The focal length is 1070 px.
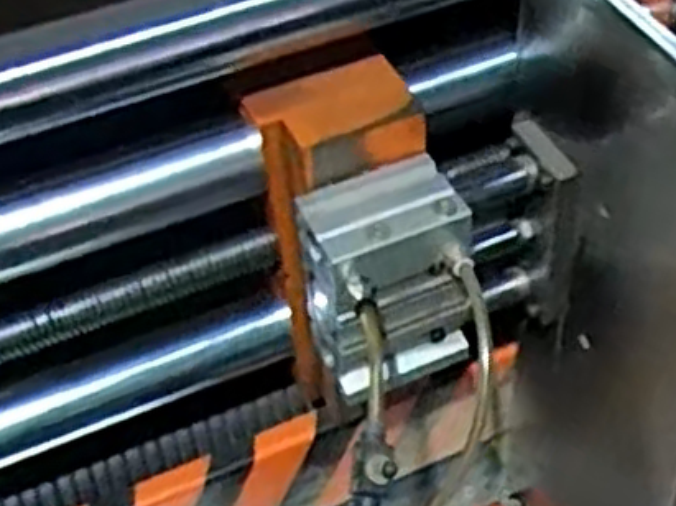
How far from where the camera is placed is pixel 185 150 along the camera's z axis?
0.673 meters

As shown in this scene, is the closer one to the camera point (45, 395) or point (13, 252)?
point (13, 252)

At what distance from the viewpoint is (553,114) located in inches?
26.84

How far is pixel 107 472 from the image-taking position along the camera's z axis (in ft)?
2.932

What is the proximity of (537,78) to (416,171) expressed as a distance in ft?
0.343

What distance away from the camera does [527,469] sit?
986 mm

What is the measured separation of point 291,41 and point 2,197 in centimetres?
19.9

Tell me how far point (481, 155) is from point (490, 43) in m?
0.078

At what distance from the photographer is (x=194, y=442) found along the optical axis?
35.96 inches

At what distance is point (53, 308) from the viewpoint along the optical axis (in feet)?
2.309

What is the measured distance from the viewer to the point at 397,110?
2.160 ft

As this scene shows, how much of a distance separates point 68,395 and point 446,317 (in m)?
0.274

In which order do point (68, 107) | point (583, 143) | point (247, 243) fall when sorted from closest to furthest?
point (68, 107), point (583, 143), point (247, 243)

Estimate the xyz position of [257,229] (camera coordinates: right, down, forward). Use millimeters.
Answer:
(-56, -17, 739)

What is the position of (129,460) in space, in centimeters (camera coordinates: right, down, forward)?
(-17.3, 17.2, 89.3)

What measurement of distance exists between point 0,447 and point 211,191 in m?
0.234

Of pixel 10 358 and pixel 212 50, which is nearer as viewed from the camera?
pixel 212 50

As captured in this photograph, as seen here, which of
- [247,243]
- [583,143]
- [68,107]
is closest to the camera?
[68,107]

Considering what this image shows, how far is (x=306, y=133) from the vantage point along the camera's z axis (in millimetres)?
649

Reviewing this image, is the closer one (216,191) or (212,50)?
(212,50)

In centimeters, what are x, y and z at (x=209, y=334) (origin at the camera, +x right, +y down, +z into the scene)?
(-9.4, 5.9, 78.3)

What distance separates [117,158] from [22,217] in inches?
2.60

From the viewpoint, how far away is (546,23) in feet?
2.180
